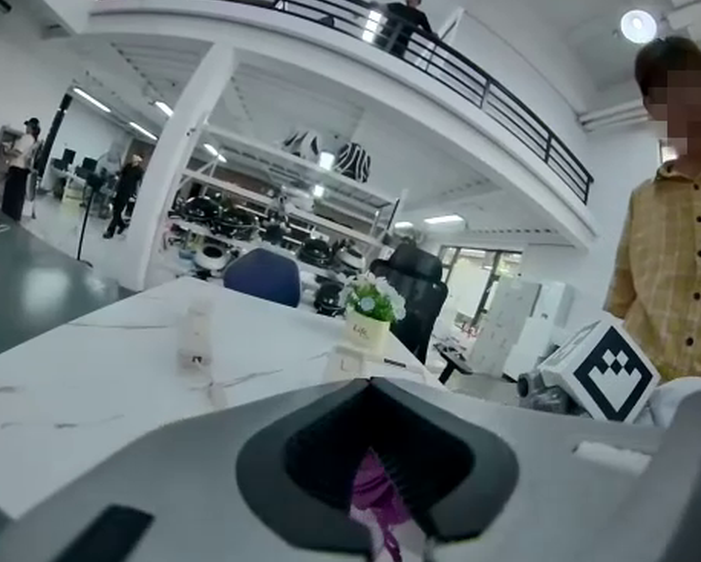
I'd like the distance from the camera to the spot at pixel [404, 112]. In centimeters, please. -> 174.9 centimeters
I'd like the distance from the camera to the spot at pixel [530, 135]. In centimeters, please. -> 217.3 centimeters
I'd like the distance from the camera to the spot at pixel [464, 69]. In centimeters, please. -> 194.0 centimeters
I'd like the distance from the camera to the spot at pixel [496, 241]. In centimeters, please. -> 415.5 centimeters
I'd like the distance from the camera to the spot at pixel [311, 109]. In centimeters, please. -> 265.9 centimeters
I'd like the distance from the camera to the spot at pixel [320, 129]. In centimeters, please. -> 314.0 centimeters
